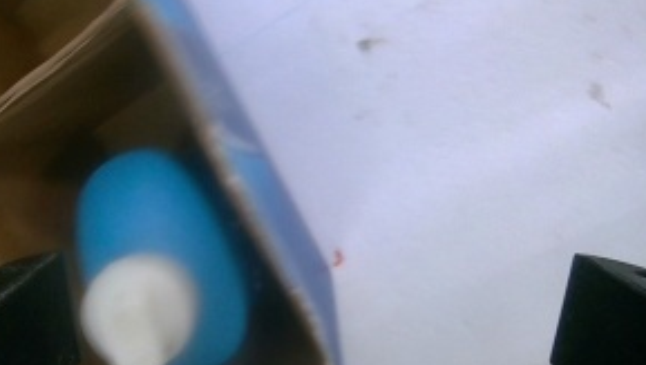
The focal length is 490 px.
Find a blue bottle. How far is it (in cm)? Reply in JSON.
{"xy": [166, 301], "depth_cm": 13.8}
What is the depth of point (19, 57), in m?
0.271
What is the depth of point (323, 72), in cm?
30.3
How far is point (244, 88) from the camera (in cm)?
30.8
